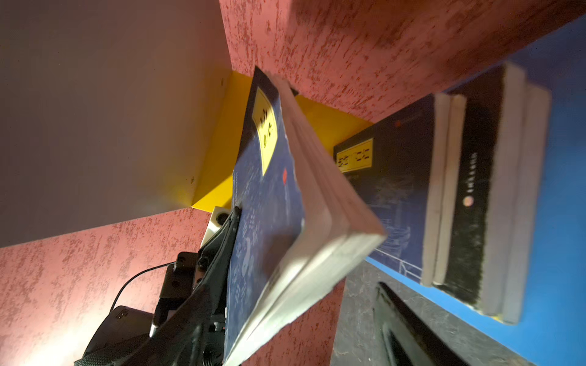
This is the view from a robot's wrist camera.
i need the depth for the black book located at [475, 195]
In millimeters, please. 132 millimeters
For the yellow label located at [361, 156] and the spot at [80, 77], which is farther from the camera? the yellow label located at [361, 156]
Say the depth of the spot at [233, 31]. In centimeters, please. 40.6 centimeters
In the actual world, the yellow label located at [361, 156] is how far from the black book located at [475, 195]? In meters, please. 0.127 meters
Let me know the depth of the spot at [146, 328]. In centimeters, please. 21.0 centimeters
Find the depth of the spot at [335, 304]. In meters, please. 0.627 meters
